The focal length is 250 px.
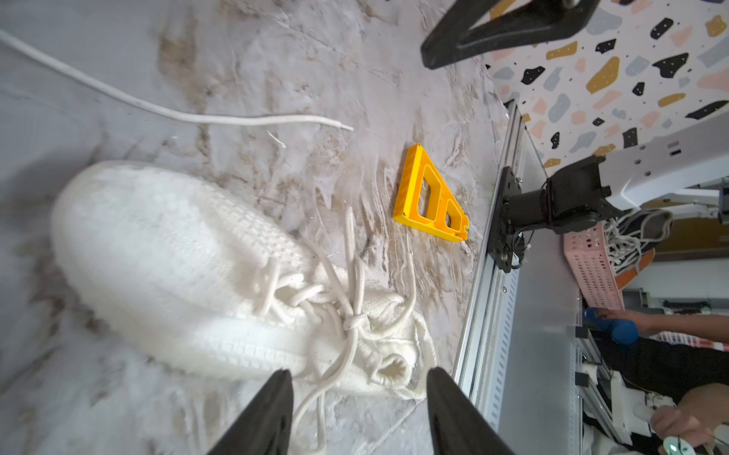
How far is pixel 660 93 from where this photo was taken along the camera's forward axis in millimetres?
505

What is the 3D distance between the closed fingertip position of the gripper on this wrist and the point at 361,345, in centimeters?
5.4

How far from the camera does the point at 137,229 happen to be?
0.12 m

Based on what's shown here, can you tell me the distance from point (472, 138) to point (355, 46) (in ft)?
0.84

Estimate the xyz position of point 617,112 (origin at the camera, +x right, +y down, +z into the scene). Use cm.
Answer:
(55.9, -25.3, 55.3)

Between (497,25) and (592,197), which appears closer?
(497,25)

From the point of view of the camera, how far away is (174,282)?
125mm

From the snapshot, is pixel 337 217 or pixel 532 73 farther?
pixel 532 73

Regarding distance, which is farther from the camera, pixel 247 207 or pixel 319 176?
pixel 319 176

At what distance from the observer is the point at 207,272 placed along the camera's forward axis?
136mm

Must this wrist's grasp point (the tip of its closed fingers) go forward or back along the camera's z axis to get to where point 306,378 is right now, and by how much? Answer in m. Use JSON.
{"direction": "forward", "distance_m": 0.056}

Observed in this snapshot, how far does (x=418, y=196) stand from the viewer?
0.946 feet

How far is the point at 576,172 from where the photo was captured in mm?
373

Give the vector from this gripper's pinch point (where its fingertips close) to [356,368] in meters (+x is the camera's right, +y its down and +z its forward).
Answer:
(-0.002, 0.022, 0.055)

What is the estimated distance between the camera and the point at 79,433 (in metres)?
0.12

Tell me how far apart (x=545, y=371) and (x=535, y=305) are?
12.0 cm

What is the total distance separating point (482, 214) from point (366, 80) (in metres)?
0.27

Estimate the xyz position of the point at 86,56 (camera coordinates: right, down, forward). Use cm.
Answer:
(-14.8, -9.2, 13.9)

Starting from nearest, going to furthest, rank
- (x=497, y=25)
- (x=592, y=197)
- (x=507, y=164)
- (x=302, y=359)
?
(x=497, y=25) < (x=302, y=359) < (x=592, y=197) < (x=507, y=164)

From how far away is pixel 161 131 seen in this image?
0.16m

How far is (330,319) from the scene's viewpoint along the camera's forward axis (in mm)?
150

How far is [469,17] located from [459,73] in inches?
15.64

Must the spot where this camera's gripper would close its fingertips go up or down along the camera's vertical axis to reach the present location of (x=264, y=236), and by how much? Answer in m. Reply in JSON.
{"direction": "up", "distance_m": 0.050}

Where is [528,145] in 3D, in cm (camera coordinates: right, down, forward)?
(41.0, -20.8, 61.9)

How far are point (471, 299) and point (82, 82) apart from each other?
1.354 feet

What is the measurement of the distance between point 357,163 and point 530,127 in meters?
0.61

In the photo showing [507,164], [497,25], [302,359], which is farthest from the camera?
[507,164]
